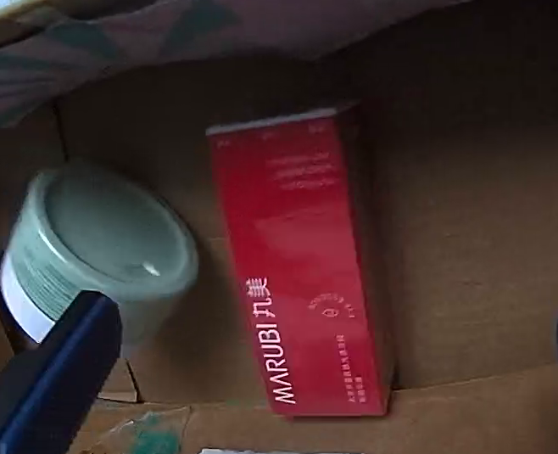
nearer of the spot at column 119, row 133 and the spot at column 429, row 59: The spot at column 429, row 59.
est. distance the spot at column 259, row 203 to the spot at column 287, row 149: 0.7 in.
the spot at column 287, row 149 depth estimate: 5.3 in.
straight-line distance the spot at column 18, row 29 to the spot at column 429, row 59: 4.3 in.
